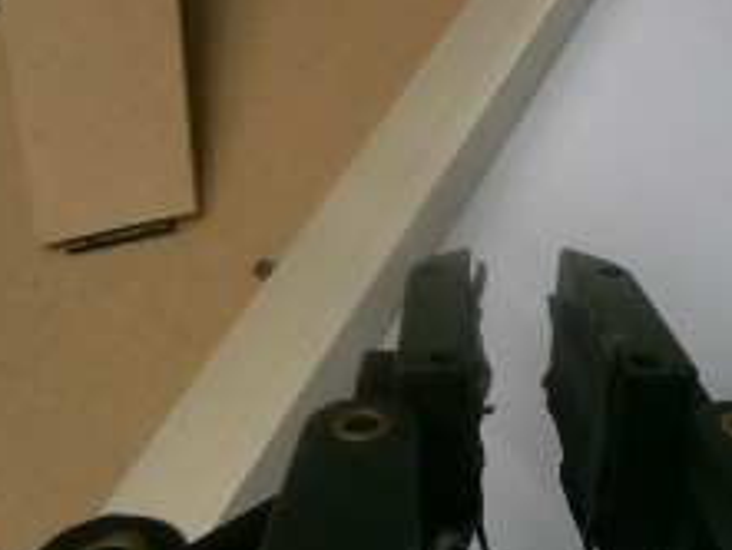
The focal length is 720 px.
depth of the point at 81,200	196 mm
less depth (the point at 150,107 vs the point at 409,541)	The point at 409,541
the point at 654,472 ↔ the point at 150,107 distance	165 mm
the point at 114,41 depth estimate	202 mm
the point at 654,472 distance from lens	73 mm
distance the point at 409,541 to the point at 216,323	123 mm
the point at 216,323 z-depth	173 mm
